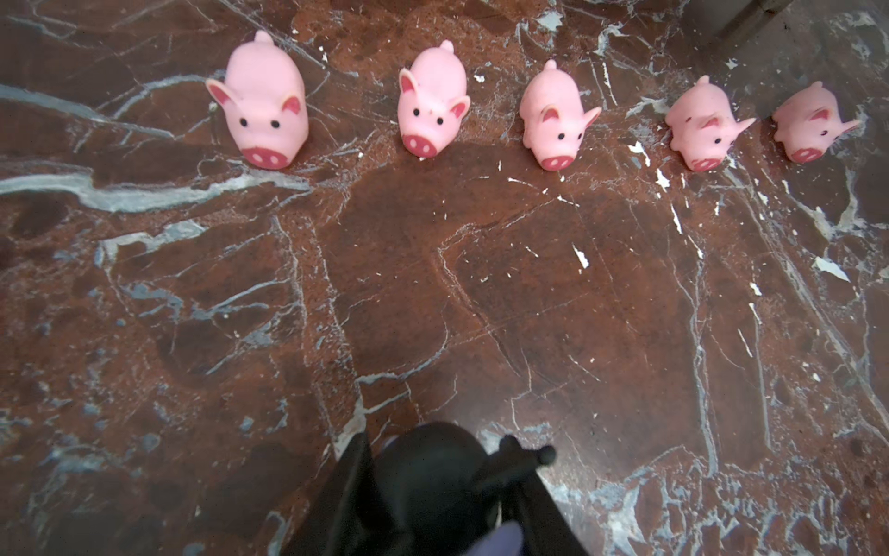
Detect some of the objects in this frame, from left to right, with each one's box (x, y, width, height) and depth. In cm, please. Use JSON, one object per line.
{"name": "pink pig toy", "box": [206, 31, 102, 139], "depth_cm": 12.3}
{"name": "pink pig toy", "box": [398, 40, 72, 118], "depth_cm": 14.0}
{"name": "pink pig toy", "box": [520, 60, 81, 111], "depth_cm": 15.5}
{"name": "pink pig toy", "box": [666, 76, 90, 96], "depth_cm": 18.2}

